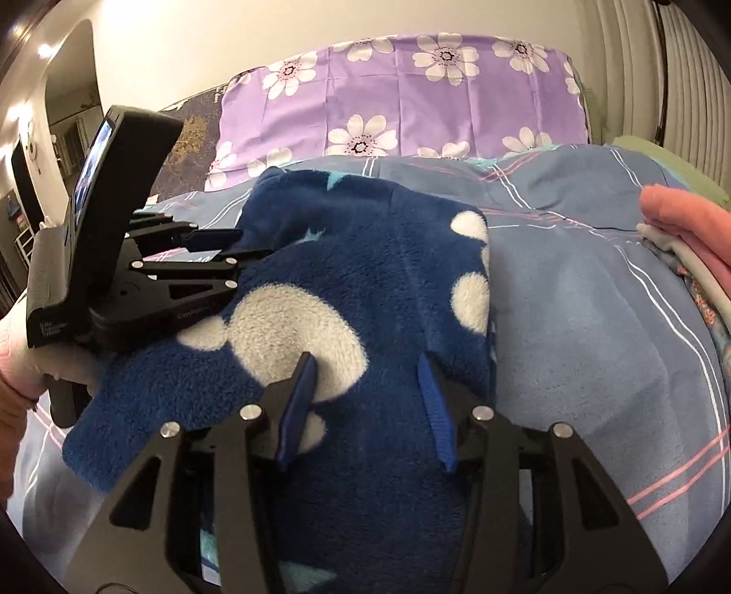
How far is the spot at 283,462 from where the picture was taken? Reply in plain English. The z-distance from the camera to the spot at 283,462 is 6.4 centimeters.
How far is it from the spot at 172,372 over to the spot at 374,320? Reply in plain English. distance from the spot at 172,372 to the spot at 374,320 is roughly 9.7 centimeters
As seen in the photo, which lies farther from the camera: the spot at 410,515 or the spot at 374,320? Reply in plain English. Seen from the camera, of the spot at 410,515 and the spot at 374,320 the further one is the spot at 374,320.
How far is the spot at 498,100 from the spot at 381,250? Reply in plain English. As the crow flies, the spot at 498,100 to the spot at 381,250 is 97.6 centimeters.
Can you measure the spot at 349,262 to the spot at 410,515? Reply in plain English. As the crow flies, the spot at 349,262 to the spot at 410,515 is 11.5 centimeters.
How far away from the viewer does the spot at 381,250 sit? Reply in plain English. From the lens, the spot at 381,250 is about 14.4 centimeters away.
